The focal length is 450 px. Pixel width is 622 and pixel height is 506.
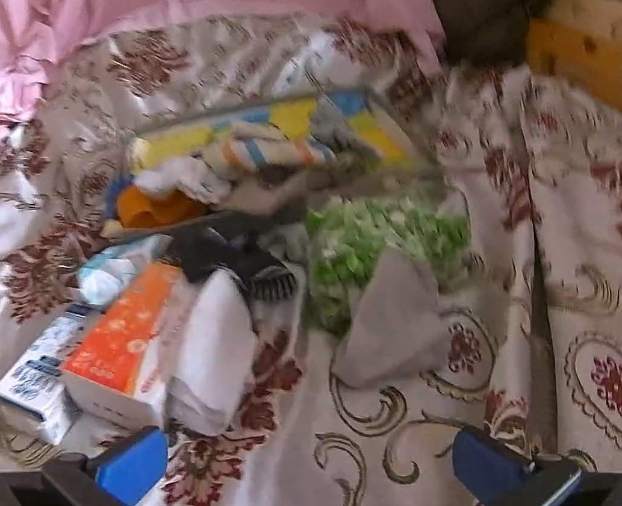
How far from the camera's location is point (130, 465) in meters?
0.095

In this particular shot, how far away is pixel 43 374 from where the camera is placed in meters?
0.267

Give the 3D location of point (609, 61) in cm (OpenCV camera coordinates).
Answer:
(40.5, -28.5, 47.9)

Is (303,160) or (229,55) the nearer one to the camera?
(303,160)

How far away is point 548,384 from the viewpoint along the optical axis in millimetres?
251

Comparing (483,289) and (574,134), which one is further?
(574,134)

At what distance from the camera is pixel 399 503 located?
21.4 cm

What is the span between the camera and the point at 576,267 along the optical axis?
30.1cm

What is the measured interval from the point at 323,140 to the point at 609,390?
14.22 inches

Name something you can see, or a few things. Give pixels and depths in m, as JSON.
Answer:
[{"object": "grey cloth", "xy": [389, 326], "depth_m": 0.286}]

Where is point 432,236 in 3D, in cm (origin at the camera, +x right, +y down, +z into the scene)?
(9.4, -1.4, 34.0)

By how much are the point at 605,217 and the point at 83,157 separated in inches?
24.94

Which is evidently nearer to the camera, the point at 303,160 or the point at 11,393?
the point at 11,393

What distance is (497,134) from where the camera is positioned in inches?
19.37

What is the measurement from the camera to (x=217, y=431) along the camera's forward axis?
25.5 centimetres

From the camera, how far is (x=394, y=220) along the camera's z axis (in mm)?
356

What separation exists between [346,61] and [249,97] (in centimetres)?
17.4

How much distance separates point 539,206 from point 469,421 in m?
0.209
